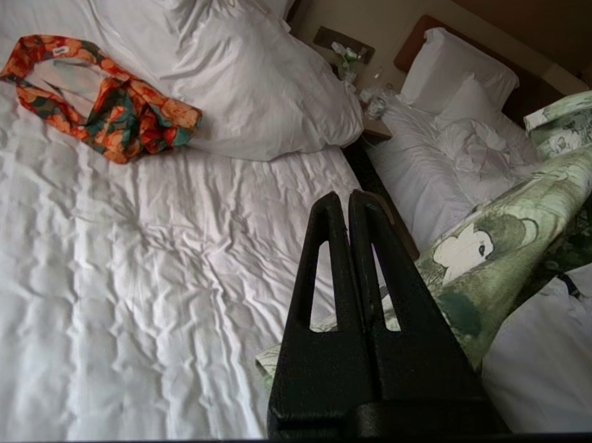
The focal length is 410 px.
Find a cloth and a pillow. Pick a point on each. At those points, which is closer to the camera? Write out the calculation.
Cloth: at (94, 101), depth ≈ 93.9 cm
Pillow: at (448, 59), depth ≈ 222.1 cm
Comparison: 93.9 < 222.1
Closer: cloth
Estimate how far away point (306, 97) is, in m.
1.221
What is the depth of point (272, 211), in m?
1.068
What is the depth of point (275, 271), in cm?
91.7
